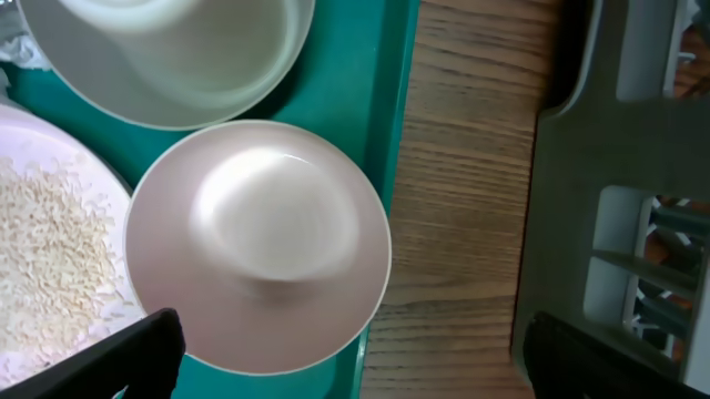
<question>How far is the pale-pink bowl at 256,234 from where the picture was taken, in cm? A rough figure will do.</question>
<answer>I'd estimate 21 cm.</answer>
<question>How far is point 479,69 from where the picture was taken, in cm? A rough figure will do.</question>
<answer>I'd estimate 20 cm.</answer>
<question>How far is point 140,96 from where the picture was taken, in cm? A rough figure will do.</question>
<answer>I'd estimate 17 cm.</answer>
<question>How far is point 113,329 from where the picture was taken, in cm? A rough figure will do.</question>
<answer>I'd estimate 21 cm.</answer>
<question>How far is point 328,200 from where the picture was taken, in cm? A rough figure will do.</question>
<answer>I'd estimate 20 cm.</answer>
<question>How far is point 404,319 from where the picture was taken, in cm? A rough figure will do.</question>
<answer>I'd estimate 22 cm.</answer>
